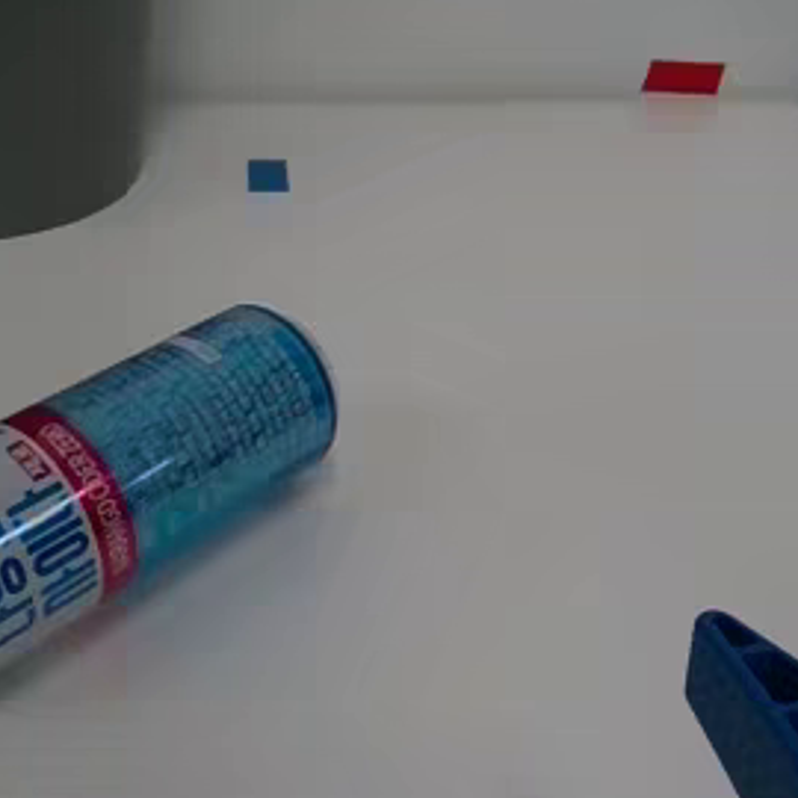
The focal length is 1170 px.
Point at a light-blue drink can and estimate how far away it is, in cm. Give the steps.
Pixel: (93, 500)
Endpoints: (38, 405), (144, 582)
Apparent size = √((144 − 38)² + (582 − 405)²) = 206 px
True size ≈ 5.2 cm
Distance from the camera = focal length × true size / apparent size = 1170 × 5.2 / 206 = 29.5 cm
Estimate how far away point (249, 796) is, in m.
0.26
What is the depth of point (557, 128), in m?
0.62
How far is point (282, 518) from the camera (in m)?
0.34
